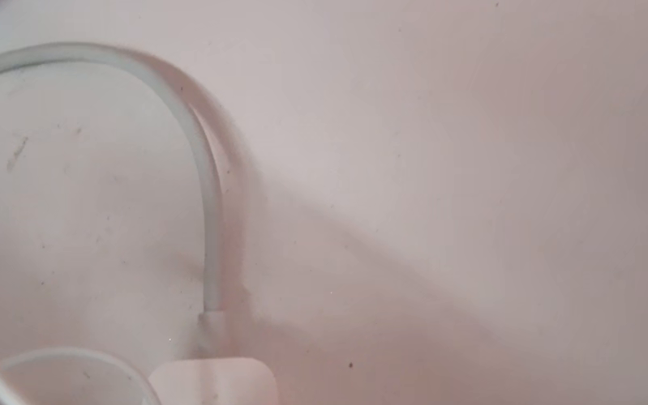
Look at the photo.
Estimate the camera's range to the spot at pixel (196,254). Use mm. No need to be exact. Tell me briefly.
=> Roughly 200 mm from the viewpoint.
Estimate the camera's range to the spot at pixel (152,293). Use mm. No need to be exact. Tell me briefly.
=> Somewhere near 191 mm.
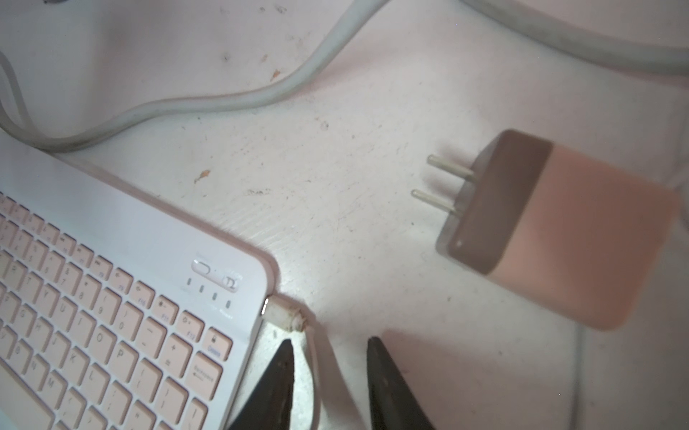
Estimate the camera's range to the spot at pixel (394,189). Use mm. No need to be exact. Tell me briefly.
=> Roughly 101 mm from the viewpoint.
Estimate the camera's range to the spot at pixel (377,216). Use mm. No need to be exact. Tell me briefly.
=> Somewhere near 102 mm.
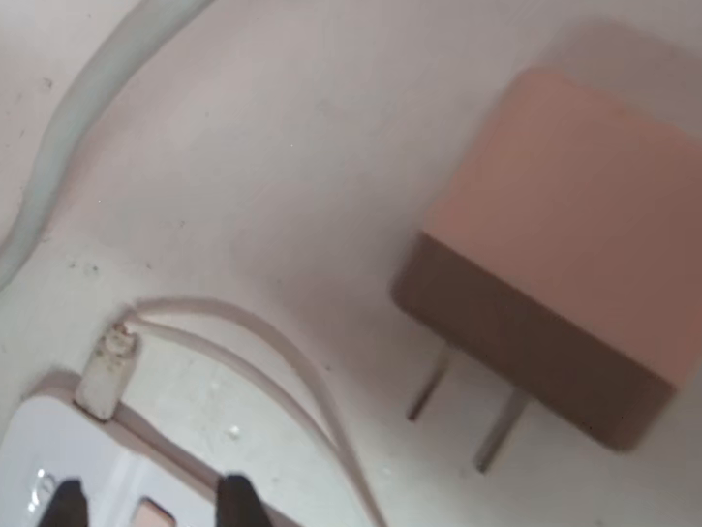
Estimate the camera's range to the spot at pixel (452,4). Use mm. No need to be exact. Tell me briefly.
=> Roughly 140 mm from the viewpoint.
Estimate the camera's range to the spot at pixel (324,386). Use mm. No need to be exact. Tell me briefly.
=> Somewhere near 150 mm.
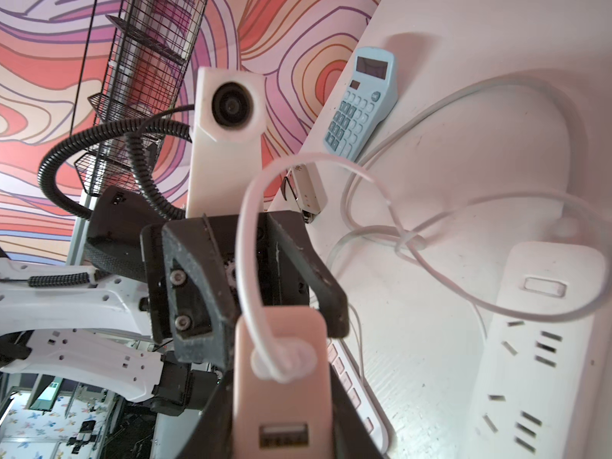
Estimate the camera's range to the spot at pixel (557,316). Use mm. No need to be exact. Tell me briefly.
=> Roughly 152 mm from the viewpoint.
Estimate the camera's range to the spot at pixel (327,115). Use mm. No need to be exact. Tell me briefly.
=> Somewhere near 532 mm.
